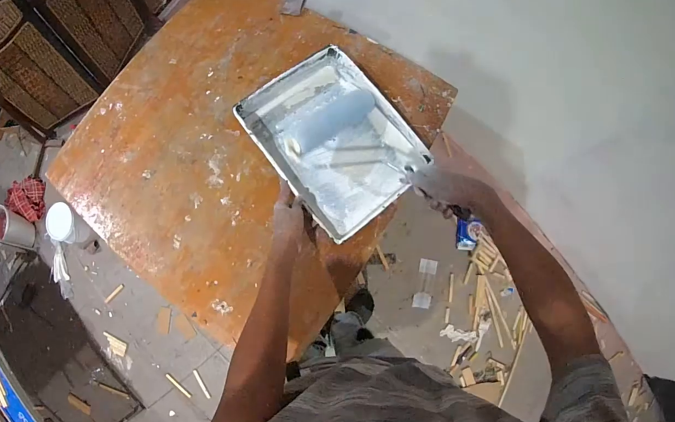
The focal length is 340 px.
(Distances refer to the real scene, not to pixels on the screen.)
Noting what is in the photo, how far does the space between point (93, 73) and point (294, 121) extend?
4.537 feet

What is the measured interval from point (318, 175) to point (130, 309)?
128.8 cm

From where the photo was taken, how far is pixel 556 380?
0.289m

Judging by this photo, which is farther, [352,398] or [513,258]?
[513,258]

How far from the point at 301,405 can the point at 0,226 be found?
184.0 cm

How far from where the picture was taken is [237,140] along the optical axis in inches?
28.04

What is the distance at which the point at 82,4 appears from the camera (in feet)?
3.122

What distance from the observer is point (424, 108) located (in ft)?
2.555

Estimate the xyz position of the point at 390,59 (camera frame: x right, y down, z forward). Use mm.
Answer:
(145, -382, 793)

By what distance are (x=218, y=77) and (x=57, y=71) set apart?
1156mm

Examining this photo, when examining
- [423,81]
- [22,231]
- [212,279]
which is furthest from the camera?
[22,231]

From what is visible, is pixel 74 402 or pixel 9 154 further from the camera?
pixel 9 154

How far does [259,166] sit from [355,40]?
41.9 centimetres

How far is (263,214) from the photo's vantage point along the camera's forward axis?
0.689 m

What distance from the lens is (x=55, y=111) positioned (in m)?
1.290

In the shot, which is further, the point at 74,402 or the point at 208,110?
the point at 74,402

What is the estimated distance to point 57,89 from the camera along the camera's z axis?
1.187 m

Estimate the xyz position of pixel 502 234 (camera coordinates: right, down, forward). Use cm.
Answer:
(23.3, 3.9, 43.4)

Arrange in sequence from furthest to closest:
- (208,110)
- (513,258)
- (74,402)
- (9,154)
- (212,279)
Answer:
1. (9,154)
2. (74,402)
3. (208,110)
4. (212,279)
5. (513,258)

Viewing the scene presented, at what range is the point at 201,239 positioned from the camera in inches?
26.37

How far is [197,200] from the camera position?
67.9cm

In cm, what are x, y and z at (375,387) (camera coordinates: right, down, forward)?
(5.6, 24.0, 40.8)

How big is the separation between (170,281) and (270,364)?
362mm
